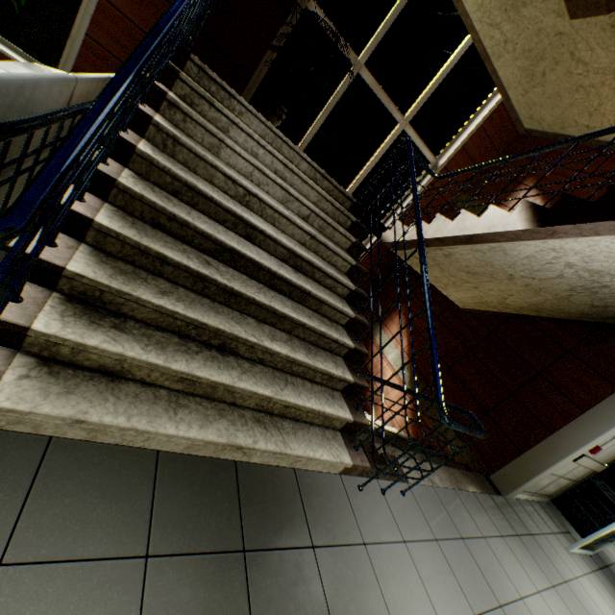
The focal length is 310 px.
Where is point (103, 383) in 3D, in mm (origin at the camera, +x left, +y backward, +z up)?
(1075, -1618, -402)

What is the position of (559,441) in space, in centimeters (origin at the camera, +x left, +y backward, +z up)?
(-348, -424, -185)

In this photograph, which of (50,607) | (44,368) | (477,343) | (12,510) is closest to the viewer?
(50,607)

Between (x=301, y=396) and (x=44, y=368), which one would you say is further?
(x=301, y=396)

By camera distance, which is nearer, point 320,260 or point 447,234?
point 320,260

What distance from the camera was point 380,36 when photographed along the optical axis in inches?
201

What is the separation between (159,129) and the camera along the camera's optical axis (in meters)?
2.29

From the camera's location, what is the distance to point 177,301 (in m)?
1.97

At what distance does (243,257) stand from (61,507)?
176 centimetres

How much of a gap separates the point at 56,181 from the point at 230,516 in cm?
177

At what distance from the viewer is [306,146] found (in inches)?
228

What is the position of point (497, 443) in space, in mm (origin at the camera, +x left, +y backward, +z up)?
(-2958, -4793, -2119)

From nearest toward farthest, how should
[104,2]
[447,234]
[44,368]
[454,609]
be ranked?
[44,368]
[454,609]
[447,234]
[104,2]

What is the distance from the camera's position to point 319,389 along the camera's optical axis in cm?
265

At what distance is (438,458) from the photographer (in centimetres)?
443

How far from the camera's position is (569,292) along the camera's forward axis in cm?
384

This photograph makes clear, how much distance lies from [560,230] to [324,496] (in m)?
3.12

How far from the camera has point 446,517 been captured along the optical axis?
10.2ft

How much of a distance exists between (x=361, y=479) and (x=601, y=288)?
11.3 feet

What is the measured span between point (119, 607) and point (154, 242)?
5.84 ft

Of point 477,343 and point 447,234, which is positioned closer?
point 447,234

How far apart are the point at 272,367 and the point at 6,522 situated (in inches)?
62.0

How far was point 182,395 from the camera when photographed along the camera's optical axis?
1.89 metres
